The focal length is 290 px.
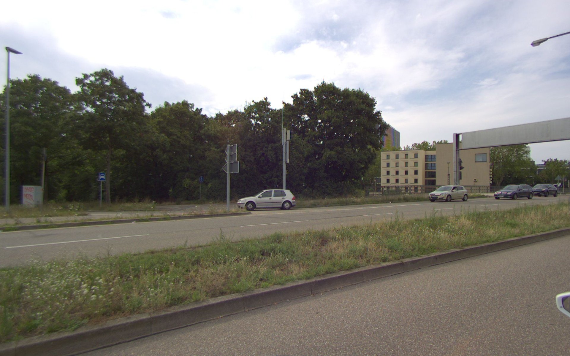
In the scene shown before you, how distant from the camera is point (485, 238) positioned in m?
7.00

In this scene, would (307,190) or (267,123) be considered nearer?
(267,123)

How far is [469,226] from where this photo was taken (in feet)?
25.9

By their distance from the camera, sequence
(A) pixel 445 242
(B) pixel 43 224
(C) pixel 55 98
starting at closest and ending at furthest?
(A) pixel 445 242
(B) pixel 43 224
(C) pixel 55 98

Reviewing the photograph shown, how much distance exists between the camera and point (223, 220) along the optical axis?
11118 mm

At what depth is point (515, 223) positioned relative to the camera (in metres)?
8.92

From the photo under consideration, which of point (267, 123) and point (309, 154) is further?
point (309, 154)

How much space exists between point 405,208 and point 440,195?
12423 mm

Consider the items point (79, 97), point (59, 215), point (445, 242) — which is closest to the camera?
point (445, 242)

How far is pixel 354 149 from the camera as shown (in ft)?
120

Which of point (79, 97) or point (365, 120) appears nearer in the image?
point (79, 97)

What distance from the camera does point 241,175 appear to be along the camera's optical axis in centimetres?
2826

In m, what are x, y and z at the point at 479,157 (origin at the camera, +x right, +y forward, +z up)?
(52.68, 79.90, 5.89)

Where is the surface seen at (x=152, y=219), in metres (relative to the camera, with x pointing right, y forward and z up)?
(-5.28, 11.43, -1.49)

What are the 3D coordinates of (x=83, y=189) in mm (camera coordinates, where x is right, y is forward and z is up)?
(-37272, 53388, -1569)

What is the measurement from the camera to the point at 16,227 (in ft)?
31.5

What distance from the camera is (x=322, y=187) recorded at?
2991 cm

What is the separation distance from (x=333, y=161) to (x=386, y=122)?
7.17 metres

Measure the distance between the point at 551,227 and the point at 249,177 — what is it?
76.9 feet

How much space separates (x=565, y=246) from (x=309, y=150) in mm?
23797

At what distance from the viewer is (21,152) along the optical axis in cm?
3101

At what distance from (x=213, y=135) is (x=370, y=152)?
16.8m

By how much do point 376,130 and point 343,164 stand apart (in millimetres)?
6815
